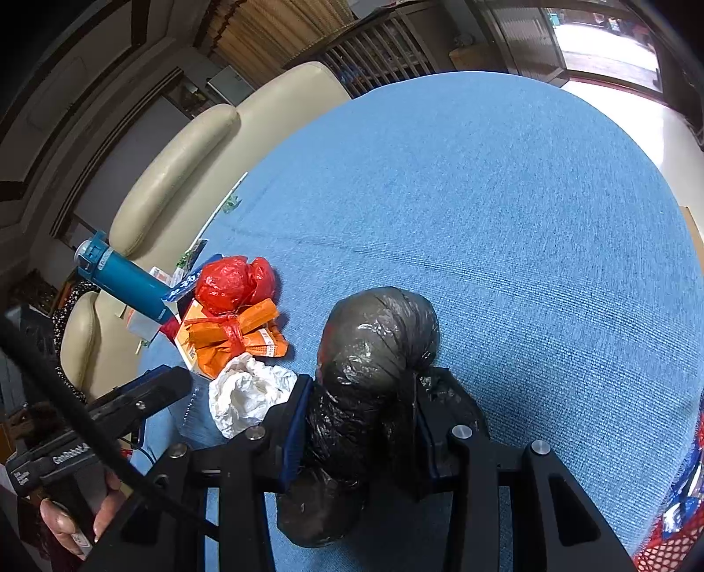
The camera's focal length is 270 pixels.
Say the depth of the knotted black plastic bag seen at (374, 352). -> approximately 9.5 centimetres
Say the depth of point (583, 308). -> approximately 9.3 centimetres
Say the depth of point (193, 104). -> approximately 276.2 centimetres
